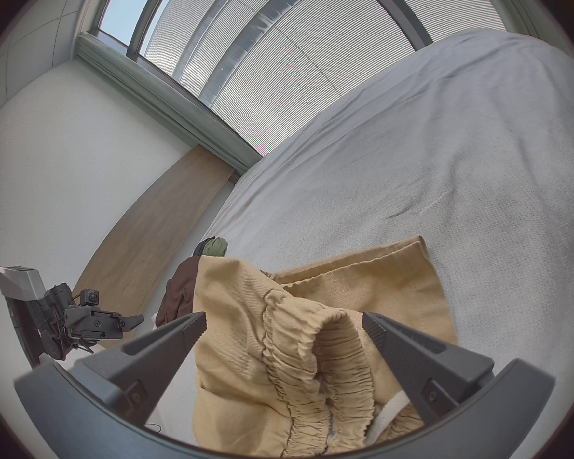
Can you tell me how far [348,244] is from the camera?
7.48 inches

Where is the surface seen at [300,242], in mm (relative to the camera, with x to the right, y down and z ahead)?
(22, 20, 263)

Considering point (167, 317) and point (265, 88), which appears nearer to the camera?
point (167, 317)

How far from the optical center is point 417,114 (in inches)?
8.61

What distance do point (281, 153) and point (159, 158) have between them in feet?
3.124

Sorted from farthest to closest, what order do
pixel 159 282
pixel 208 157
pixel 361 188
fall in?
pixel 208 157 > pixel 159 282 > pixel 361 188

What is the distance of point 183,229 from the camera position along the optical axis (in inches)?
37.31

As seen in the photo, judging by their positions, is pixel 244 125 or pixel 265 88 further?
pixel 244 125

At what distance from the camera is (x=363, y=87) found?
583mm

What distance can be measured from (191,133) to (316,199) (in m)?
1.337

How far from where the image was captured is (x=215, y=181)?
121.6cm

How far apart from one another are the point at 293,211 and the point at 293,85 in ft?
3.431

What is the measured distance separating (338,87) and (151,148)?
4.544 ft

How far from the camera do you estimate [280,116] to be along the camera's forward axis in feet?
3.461

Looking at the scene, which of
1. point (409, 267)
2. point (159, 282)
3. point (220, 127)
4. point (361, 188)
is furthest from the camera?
point (220, 127)

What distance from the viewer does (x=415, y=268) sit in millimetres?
105

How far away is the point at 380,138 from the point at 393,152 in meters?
0.069

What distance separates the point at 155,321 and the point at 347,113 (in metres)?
0.975

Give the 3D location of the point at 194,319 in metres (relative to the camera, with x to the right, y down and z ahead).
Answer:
(-0.050, 0.049, 0.078)

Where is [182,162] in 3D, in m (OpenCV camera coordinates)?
(-0.774, -0.498, 1.079)

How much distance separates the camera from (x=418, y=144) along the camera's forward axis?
0.186 meters

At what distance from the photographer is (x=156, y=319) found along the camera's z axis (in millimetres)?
423

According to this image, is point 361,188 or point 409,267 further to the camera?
point 361,188
